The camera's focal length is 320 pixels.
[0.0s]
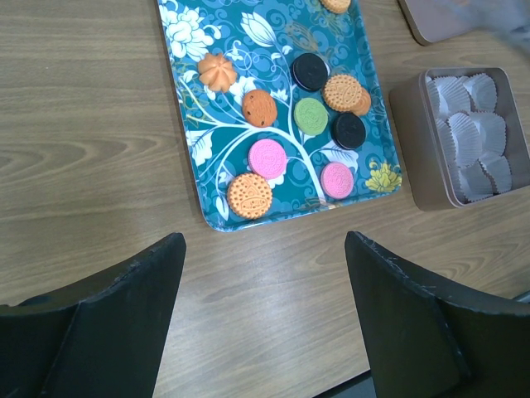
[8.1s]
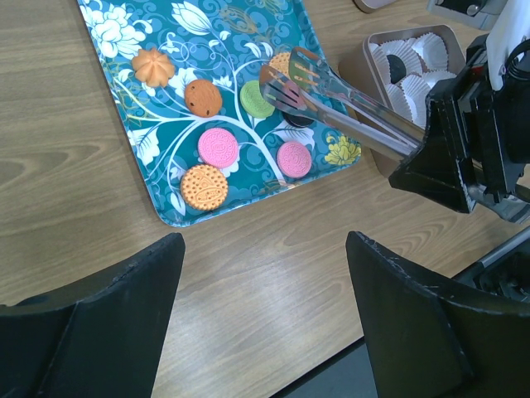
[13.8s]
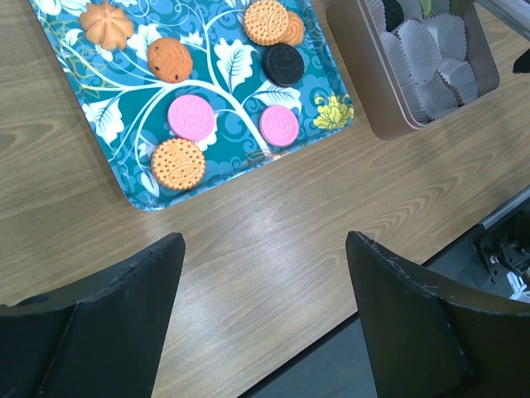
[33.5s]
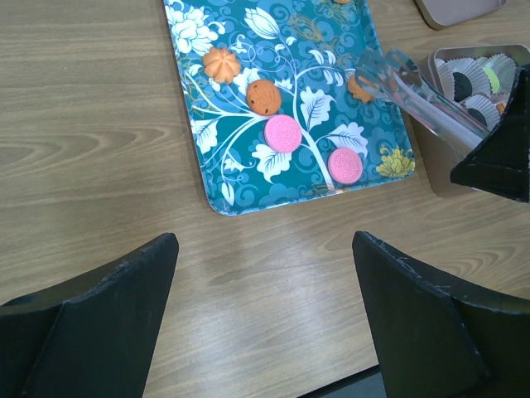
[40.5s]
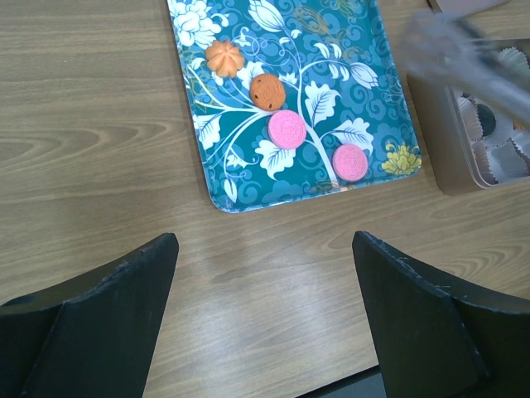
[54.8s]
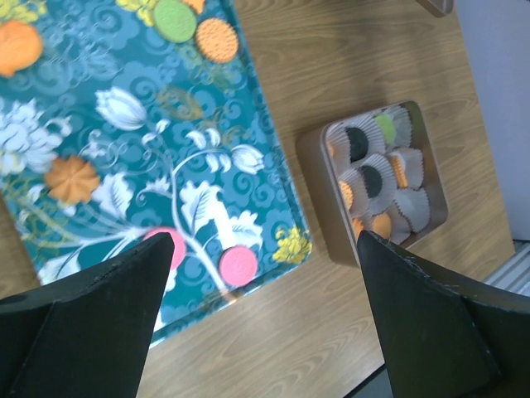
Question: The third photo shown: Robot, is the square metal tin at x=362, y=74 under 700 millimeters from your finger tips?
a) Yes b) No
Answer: a

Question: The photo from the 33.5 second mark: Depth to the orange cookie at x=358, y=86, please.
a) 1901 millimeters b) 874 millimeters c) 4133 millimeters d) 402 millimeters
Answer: d

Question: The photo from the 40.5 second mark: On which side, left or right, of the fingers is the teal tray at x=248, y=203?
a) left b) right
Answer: a

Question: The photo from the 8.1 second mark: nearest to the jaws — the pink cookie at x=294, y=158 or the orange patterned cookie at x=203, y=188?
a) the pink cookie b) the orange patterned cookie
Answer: b

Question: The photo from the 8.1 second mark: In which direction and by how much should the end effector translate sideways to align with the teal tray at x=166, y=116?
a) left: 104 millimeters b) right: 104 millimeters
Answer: a

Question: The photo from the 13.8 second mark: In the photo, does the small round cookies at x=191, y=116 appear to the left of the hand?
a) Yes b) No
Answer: a

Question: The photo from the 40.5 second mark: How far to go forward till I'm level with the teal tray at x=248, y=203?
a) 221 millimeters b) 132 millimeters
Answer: b

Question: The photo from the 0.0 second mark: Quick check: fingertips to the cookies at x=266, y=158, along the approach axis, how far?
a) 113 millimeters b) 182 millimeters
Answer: b

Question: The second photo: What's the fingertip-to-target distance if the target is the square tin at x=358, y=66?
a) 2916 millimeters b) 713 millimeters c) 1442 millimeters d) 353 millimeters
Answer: d

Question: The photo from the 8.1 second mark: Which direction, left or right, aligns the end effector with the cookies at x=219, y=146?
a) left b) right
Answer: a

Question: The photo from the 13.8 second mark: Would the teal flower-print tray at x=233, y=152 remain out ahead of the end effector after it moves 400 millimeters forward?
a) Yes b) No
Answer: b

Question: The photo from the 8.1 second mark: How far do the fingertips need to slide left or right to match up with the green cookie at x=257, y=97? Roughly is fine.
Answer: left: 10 millimeters

